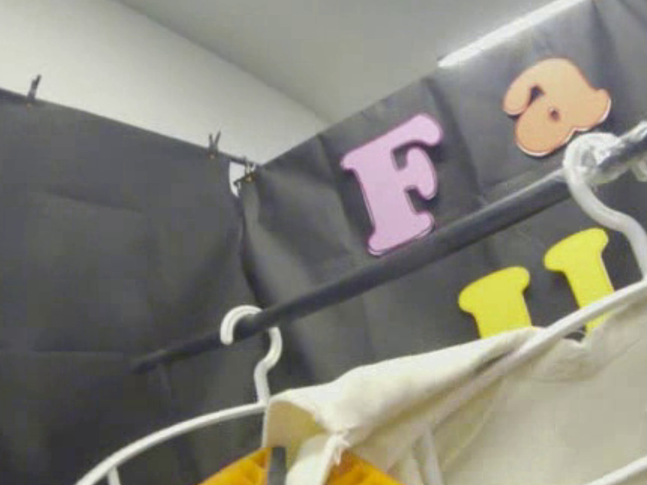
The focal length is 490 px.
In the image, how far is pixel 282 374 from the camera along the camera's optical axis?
111.9 centimetres

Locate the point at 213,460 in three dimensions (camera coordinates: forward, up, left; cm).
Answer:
(91.1, -53.2, 22.2)

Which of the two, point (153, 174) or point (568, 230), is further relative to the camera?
point (153, 174)

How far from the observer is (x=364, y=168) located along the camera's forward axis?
1.230 m

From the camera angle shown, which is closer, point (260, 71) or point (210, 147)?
point (210, 147)

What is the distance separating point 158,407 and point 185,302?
0.306m

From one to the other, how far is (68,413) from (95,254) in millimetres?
415

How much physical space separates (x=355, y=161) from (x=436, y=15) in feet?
5.199

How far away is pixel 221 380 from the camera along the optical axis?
1041 mm

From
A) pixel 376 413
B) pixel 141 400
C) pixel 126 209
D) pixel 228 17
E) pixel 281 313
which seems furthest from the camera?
pixel 228 17

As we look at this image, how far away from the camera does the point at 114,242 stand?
41.14 inches

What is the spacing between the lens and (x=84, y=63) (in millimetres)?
1528

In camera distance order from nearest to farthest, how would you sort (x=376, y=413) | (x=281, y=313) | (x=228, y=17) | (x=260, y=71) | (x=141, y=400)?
(x=376, y=413)
(x=281, y=313)
(x=141, y=400)
(x=228, y=17)
(x=260, y=71)

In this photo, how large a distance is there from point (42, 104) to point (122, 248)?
51.8cm

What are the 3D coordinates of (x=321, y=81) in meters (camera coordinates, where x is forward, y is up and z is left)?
(2.736, 1.091, 0.000)

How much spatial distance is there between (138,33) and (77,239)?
145.2cm

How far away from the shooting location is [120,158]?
1193 millimetres

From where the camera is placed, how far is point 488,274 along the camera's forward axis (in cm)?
95.7

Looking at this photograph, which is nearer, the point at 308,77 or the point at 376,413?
the point at 376,413

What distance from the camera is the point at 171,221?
121.4cm

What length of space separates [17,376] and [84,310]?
229mm

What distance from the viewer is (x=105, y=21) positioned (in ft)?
5.721

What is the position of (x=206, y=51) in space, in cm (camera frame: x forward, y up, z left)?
(229.3, 113.6, 61.1)
